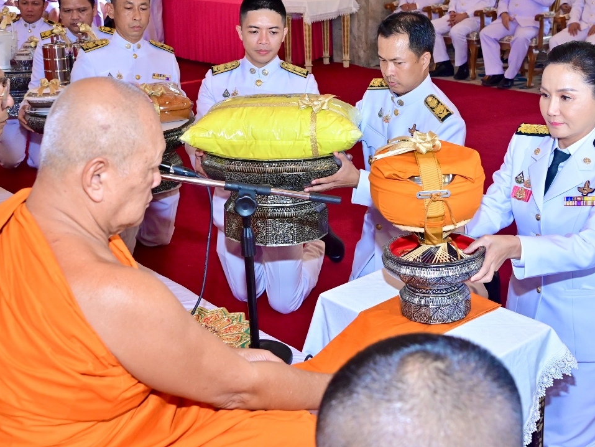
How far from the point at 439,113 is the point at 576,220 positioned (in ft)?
2.88

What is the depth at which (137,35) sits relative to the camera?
455 cm

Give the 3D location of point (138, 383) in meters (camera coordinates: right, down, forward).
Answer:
(-0.33, 0.34, 1.56)

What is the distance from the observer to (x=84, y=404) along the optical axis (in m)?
1.51

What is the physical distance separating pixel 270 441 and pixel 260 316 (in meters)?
2.07

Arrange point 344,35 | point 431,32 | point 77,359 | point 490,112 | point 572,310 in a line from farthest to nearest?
1. point 344,35
2. point 490,112
3. point 431,32
4. point 572,310
5. point 77,359

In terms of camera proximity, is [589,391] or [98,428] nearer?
[98,428]

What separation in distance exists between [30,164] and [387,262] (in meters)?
5.15

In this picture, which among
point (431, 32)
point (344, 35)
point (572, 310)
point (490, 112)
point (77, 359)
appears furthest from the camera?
point (344, 35)

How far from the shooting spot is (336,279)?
4.08 metres

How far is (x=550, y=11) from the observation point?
8915mm

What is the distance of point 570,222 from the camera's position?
2381 millimetres

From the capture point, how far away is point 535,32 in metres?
8.74

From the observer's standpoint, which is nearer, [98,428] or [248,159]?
[98,428]

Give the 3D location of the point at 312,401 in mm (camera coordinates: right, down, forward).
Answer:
(37, 432, 1784)

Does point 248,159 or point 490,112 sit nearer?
point 248,159

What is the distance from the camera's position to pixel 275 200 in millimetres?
2823

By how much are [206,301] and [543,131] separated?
2.01 m

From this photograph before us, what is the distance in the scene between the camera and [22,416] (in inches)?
59.4

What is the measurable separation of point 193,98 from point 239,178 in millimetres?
6316

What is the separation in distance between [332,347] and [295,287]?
159cm

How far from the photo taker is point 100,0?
11.9 m

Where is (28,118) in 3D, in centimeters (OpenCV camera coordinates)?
(-144, -56, 401)
